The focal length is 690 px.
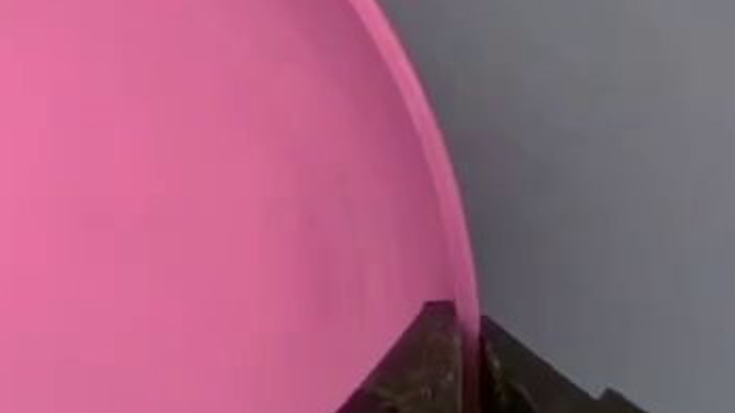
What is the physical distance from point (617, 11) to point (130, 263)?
0.11m

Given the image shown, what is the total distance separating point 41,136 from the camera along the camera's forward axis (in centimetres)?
14.4

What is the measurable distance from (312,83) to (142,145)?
0.127ft

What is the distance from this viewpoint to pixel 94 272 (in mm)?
145

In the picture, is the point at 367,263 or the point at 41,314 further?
the point at 41,314

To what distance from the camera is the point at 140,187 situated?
0.14 meters

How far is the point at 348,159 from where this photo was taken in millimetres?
126

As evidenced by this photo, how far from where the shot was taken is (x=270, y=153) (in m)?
0.13

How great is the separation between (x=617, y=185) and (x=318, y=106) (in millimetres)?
59

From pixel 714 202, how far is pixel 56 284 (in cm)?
13.4

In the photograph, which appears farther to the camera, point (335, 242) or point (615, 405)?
point (335, 242)

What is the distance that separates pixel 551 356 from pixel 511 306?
1.3 centimetres

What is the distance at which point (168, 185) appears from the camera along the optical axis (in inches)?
5.47

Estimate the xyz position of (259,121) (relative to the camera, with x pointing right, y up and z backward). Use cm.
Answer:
(-2.1, 1.6, -13.2)

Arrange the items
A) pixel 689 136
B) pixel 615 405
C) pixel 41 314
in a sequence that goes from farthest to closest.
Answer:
pixel 41 314 > pixel 689 136 > pixel 615 405

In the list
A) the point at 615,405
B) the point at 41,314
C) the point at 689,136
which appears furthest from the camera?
the point at 41,314

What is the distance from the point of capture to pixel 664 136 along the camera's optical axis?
12.8 cm

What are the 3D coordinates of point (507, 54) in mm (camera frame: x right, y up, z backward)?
(28, 30, -135)

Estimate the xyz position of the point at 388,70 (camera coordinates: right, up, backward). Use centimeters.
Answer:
(0.3, 2.2, -11.1)

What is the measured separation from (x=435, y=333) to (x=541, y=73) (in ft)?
0.21

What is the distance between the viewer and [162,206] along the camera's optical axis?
0.14m

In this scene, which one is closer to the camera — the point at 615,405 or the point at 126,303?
the point at 615,405

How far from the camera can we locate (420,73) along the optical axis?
141 mm
